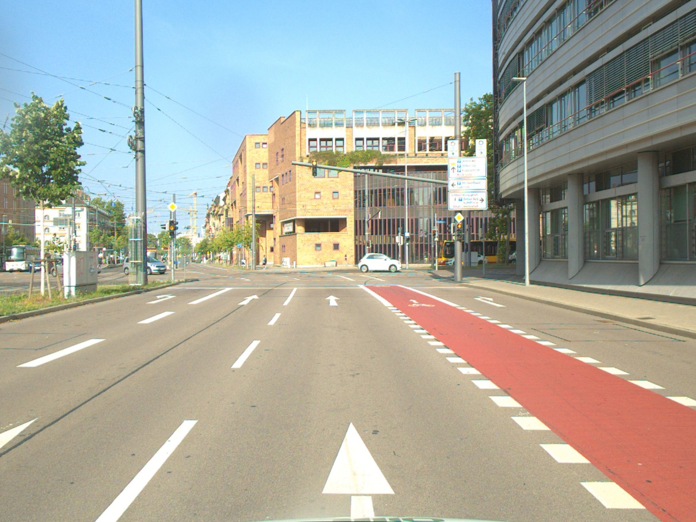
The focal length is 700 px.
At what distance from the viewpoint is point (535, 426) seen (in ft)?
21.3

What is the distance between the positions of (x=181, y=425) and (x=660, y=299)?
57.6ft

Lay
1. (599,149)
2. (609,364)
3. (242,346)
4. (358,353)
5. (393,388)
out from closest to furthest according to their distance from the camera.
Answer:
1. (393,388)
2. (609,364)
3. (358,353)
4. (242,346)
5. (599,149)

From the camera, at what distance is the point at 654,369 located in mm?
9808

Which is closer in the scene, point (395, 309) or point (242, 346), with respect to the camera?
point (242, 346)

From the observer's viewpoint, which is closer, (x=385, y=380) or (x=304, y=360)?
(x=385, y=380)

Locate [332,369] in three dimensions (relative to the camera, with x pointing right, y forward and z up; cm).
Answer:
(-20, 959, -140)

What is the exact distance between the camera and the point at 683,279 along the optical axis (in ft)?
64.9

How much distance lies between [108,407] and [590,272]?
2239 centimetres

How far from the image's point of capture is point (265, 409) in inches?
276

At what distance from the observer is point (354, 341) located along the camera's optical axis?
497 inches

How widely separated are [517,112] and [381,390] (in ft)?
91.4

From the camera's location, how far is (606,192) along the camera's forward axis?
25722 millimetres

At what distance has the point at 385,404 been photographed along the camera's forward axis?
7331mm

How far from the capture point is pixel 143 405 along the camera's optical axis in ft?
23.5

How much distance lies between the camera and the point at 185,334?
13449 millimetres

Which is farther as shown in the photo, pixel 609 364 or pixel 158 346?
pixel 158 346

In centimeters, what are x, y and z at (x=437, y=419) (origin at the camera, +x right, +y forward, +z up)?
(86, 679, -146)

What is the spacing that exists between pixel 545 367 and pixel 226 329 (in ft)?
22.7

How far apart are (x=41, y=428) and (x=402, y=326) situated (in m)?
9.97

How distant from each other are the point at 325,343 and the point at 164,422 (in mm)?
5949

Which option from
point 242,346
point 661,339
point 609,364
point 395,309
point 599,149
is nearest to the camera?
point 609,364

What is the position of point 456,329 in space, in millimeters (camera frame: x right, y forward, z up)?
(2306, 14891, -1379)
